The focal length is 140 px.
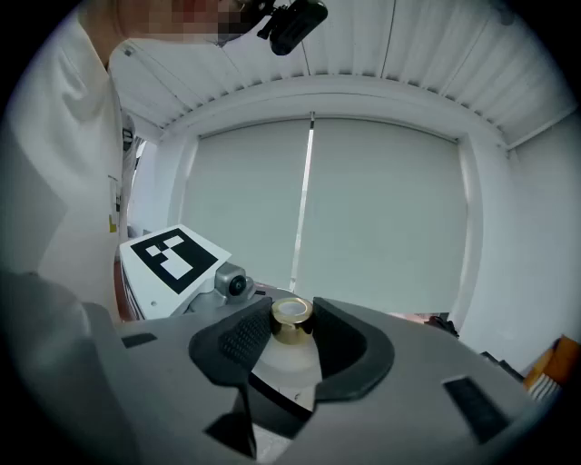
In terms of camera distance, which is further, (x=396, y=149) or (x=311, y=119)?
(x=311, y=119)

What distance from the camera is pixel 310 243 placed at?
1238mm

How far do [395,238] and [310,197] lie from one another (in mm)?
865

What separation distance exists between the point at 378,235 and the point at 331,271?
0.52 metres

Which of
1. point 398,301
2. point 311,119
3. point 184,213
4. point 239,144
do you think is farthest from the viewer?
point 184,213

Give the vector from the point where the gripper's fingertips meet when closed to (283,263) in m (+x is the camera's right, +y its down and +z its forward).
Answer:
(-0.060, 0.277, 1.189)

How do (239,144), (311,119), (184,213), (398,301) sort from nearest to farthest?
(398,301), (311,119), (239,144), (184,213)

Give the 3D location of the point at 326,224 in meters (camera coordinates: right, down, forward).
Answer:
(0.321, -0.043, 1.211)

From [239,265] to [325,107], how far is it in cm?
196.9

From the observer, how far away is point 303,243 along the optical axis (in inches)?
49.44

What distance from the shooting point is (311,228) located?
1243mm

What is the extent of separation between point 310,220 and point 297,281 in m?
0.60

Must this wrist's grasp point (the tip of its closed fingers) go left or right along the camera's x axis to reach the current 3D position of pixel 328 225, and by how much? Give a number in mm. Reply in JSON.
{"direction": "right", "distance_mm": 344}

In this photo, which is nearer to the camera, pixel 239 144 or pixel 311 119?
pixel 311 119

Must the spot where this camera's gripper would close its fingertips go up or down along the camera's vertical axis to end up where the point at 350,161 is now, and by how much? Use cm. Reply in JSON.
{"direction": "up", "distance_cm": 70.8}

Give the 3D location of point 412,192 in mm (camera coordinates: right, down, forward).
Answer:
(1139, -350, 1009)

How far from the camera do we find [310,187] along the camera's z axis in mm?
1262

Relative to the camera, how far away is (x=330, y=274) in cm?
117.9

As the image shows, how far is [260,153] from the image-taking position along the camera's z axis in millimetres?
1421

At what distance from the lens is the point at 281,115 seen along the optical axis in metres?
1.36

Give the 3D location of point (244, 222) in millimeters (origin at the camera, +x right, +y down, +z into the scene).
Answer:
(-493, -80, 1425)

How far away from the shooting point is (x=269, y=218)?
53.30 inches

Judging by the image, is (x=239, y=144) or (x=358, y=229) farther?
(x=239, y=144)

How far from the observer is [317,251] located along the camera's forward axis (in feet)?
4.01

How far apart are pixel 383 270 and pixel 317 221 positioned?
751mm

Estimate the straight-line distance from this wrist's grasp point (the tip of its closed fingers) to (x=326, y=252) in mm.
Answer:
1151

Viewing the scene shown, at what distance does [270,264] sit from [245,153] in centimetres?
130.6
